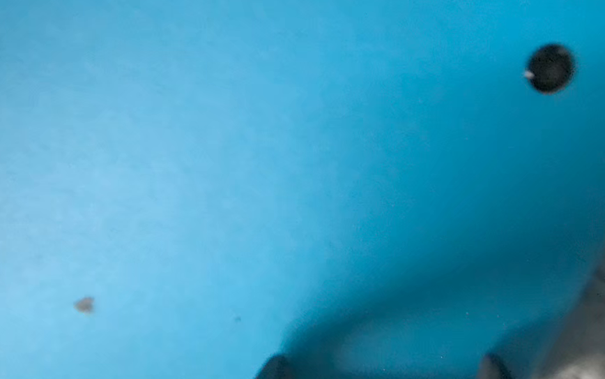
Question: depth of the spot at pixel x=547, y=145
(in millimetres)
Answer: 77 mm

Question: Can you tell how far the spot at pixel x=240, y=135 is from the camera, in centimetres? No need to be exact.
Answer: 9 cm

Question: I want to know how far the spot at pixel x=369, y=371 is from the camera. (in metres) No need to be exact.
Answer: 0.10 m

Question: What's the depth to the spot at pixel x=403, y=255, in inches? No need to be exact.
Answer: 4 in

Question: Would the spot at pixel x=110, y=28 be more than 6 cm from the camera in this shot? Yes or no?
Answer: yes

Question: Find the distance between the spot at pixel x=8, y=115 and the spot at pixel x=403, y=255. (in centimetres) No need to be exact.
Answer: 8 cm

